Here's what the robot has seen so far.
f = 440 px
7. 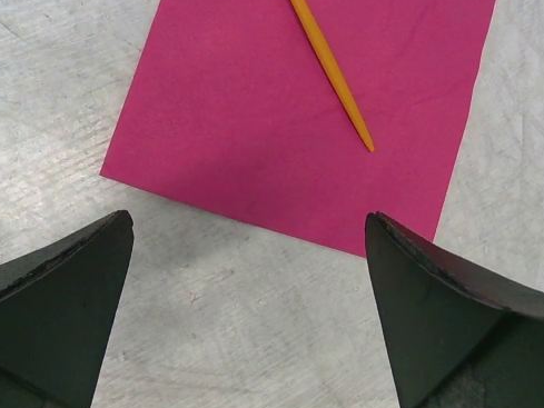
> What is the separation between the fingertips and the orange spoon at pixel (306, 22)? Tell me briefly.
Looks like 14.7 centimeters.
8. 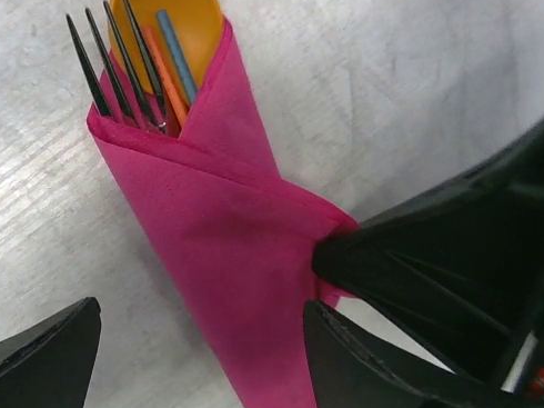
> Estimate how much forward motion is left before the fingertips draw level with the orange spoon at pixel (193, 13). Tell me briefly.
8.8 centimeters forward.
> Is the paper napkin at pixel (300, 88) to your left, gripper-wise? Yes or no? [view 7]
no
